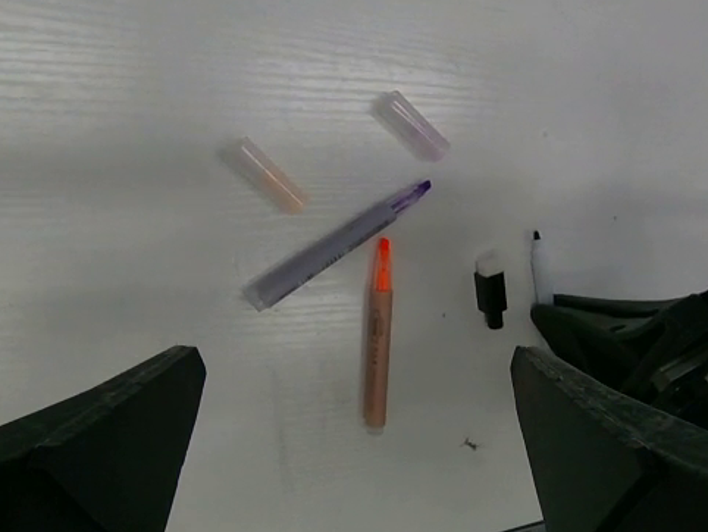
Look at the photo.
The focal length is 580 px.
Judging by the photo, is the orange pen at (381, 290) more to the left or more to the right than the grey pen at (266, 290)?
=> right
Would the gripper's fingertips be past the orange pen at (381, 290) after a 0.16 m push forward? Return a boolean.
=> true
